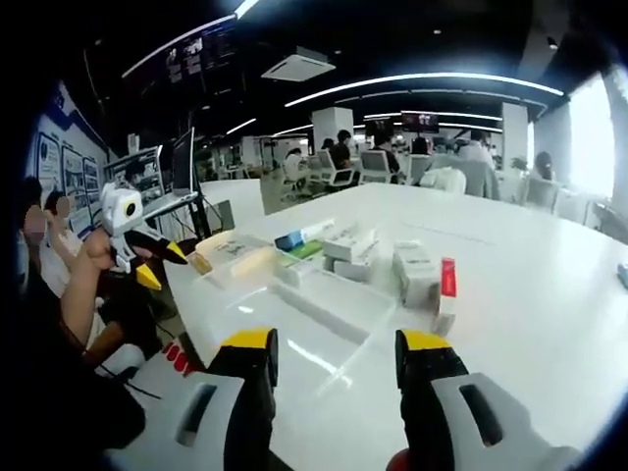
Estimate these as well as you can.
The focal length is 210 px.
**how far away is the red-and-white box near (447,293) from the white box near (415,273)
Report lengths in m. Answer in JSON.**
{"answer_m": 0.06}

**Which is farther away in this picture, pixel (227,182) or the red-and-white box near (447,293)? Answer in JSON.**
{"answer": "pixel (227,182)"}

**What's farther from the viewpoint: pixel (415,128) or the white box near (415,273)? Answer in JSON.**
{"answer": "pixel (415,128)"}

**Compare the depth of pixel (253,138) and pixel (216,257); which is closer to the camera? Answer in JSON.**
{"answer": "pixel (216,257)"}

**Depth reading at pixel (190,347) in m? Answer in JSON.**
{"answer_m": 0.32}

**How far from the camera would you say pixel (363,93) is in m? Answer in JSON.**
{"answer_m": 3.92}

